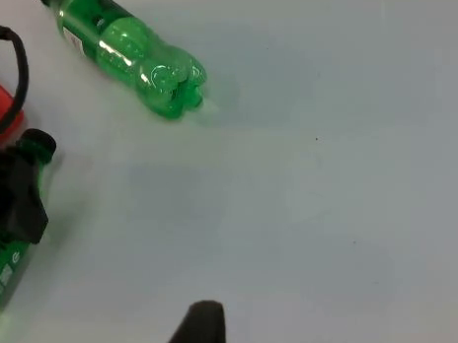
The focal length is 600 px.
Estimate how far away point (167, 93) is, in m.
0.524
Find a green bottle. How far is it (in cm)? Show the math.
Position in the image: (166, 76)
Edges: (100, 67), (137, 18)
Apparent size = sqrt((137 - 100)^2 + (67 - 18)^2) = 61 px
True size: about 5.7 cm
Depth = focal length * true size / apparent size = 600 * 5.7 / 61 = 56.1 cm
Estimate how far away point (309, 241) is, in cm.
46.2
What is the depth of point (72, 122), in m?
0.559
